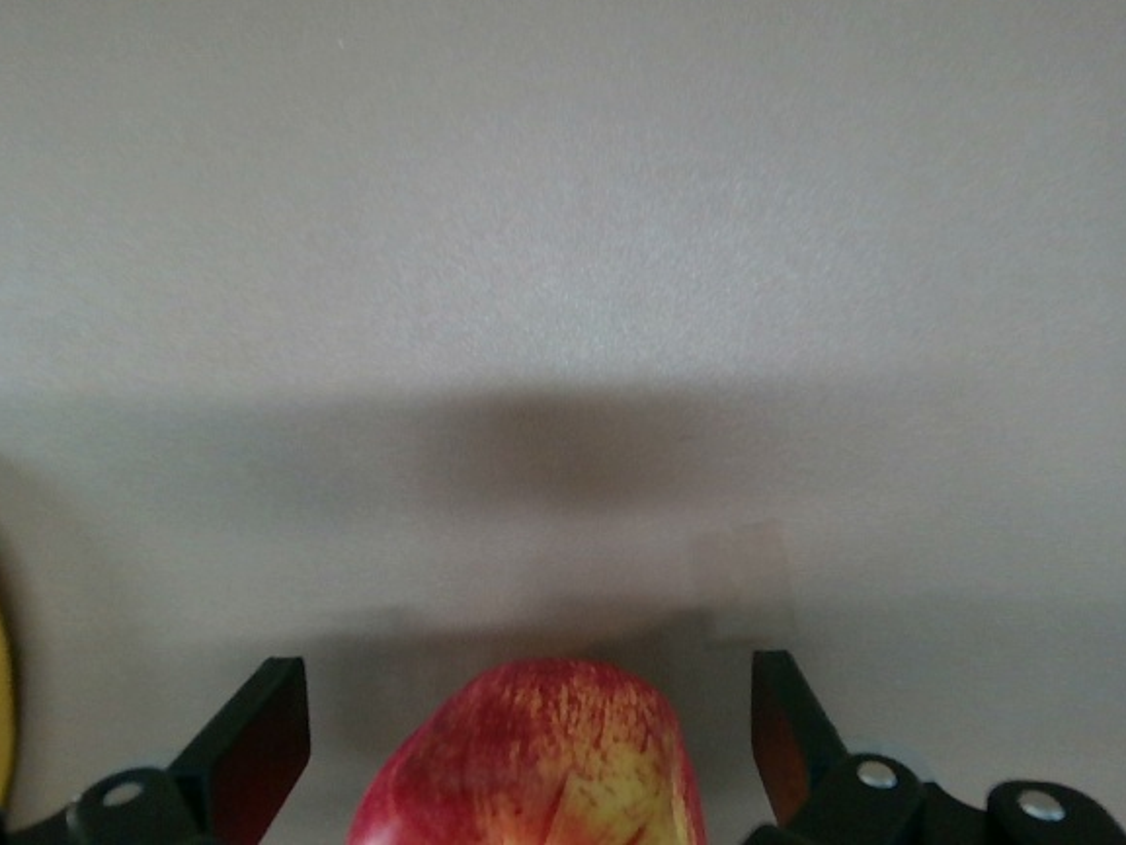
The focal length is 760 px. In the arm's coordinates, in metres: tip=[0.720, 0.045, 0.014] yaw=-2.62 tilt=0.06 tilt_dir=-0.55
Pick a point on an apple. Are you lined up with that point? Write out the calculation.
Apple: pixel (535, 756)
Where the gripper would land: (534, 671)
Offset right in the picture ≈ 0.002 m
Offset up in the picture ≈ -0.006 m
Picture right, in the arm's axes = (cos(yaw), sin(yaw)) = (cos(-2.62), sin(-2.62)) = (-0.867, -0.498)
Picture up, in the arm's axes = (-sin(yaw), cos(yaw)) = (0.498, -0.867)
Move = offset right * picture right + offset up * picture up = 0.002 * (-0.867, -0.498) + (-0.006) * (0.498, -0.867) = (-0.005, 0.004) m
Goal = tip + move = (0.720, 0.045) + (-0.005, 0.004) = (0.715, 0.049) m
Distance to move = sqrt((-0.005)^2 + 0.004^2) = 0.006 m
Lined up (within 0.02 m)? 0.006 < 0.02, so yes
